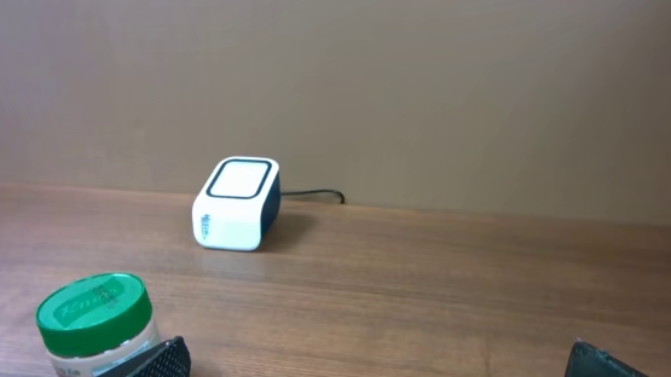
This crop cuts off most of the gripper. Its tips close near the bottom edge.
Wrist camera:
**Question:** How far the fingers are from the jar, in inches?
**Answer:** It measures 9.5 in.

